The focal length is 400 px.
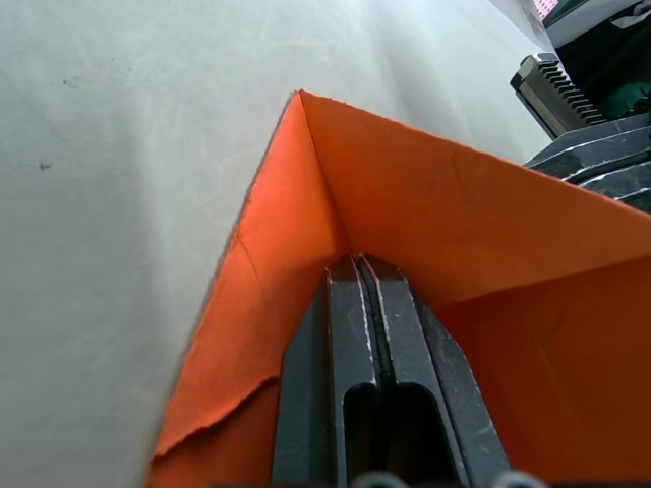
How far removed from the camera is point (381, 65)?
0.554 feet

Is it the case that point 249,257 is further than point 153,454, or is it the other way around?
point 249,257

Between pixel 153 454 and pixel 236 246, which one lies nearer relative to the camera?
pixel 153 454

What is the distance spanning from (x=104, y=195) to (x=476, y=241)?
0.072 m

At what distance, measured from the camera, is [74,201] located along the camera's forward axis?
0.070 metres

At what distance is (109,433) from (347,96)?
12.2cm

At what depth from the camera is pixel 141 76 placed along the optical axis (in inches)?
3.49

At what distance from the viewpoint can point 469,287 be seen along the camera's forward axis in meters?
0.084

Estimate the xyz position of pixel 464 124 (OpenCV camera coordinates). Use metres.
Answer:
(0.069, -0.059, 0.198)

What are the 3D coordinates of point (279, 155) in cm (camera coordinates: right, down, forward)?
(-1.2, -2.2, 10.3)

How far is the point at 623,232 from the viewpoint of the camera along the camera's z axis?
0.214 ft

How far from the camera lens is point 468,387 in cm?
6.1

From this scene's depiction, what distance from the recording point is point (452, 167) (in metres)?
0.080

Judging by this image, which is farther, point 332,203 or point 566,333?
point 332,203

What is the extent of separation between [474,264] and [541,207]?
17 millimetres

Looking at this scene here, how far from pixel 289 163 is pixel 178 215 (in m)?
0.033

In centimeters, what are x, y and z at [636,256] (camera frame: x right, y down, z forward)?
(5.1, 0.2, 6.5)

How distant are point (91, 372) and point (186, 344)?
0.051 feet

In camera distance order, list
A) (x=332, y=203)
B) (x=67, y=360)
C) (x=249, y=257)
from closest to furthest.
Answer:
1. (x=67, y=360)
2. (x=249, y=257)
3. (x=332, y=203)

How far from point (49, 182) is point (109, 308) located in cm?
2.4

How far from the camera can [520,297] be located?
7.8 centimetres

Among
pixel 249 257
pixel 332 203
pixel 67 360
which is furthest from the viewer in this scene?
pixel 332 203

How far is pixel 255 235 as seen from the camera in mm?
87
